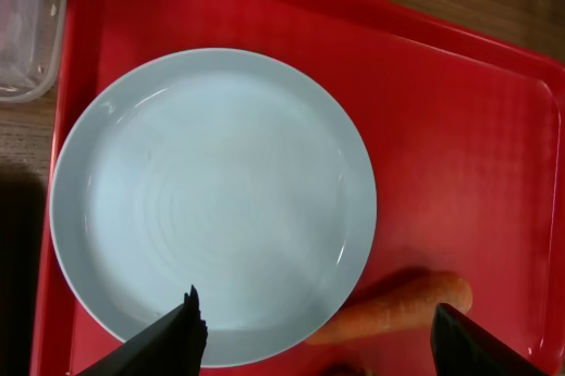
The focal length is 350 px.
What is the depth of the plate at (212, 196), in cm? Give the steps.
Actual size: about 18.3 cm
Opposite edges: (59, 156), (368, 252)
Size in the image = sqrt((368 - 59)^2 + (252 - 156)^2) = 324 px
Depth = focal length * actual size / size in the image = 350 * 18.3 / 324 = 19.8 cm
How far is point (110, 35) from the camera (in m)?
0.197
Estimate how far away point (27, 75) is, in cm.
18.0
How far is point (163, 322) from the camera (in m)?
0.079
